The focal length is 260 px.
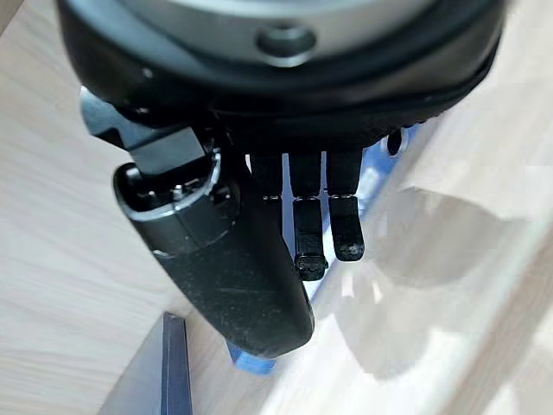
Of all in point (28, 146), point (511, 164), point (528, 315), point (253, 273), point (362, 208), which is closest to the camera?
point (253, 273)

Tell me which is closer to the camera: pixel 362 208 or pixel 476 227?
pixel 476 227

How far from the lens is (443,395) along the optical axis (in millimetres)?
129

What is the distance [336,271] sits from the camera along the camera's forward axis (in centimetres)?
21.9

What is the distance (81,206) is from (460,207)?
0.468 meters

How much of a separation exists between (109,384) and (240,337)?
0.574m

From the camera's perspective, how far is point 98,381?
0.474m

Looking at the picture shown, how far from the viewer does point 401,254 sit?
0.181m

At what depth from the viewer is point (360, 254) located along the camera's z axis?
0.423 feet

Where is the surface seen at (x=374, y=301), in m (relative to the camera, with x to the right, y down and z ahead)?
(0.069, 0.059, 0.179)

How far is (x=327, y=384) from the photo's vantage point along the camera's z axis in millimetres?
176

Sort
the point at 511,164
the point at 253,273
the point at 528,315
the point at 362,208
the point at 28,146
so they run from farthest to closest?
the point at 28,146
the point at 362,208
the point at 511,164
the point at 528,315
the point at 253,273

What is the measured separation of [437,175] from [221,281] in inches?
7.35

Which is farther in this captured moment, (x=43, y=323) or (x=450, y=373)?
(x=43, y=323)

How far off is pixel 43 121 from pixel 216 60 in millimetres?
438

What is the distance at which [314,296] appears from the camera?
0.225 m

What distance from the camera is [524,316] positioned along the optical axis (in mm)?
121

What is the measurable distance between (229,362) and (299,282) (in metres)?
0.242

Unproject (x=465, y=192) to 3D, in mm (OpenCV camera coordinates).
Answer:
(123, -15, 168)

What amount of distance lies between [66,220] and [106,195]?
0.066 m

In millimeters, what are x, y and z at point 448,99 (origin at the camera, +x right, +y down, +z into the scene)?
(41, -27, 62)

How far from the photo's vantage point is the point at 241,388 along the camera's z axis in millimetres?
243
